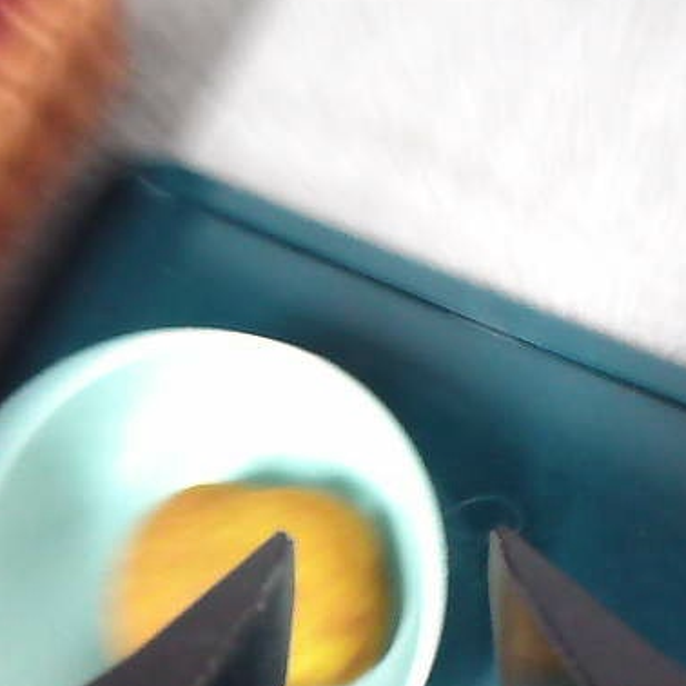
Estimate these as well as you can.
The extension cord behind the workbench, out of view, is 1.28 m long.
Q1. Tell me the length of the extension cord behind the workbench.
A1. The extension cord is 1.28 m long.

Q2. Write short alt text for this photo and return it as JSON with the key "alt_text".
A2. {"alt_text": "Blurry close-up of a rounded yellow-orange object in a pale mint bowl on a dark teal tray, with two dark gripper tips in front."}

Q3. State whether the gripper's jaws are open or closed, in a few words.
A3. Open, with a gap between

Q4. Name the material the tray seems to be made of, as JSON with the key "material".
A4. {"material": "plastic"}

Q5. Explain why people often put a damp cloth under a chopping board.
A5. A damp cloth keeps the board from sliding around while you cut.

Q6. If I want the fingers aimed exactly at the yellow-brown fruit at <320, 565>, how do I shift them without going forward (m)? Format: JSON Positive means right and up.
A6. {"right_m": -0.017, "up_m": -0.045}

